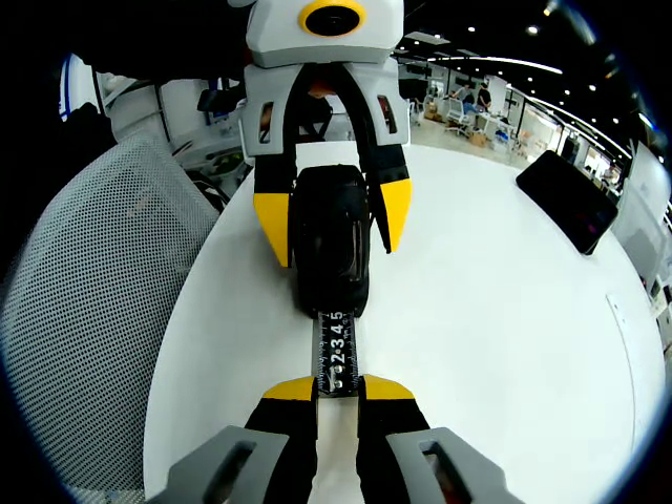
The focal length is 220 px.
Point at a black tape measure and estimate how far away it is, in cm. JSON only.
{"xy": [337, 356], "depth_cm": 12.6}
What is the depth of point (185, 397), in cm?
11.0
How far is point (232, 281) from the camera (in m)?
0.18
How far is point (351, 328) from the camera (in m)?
0.14
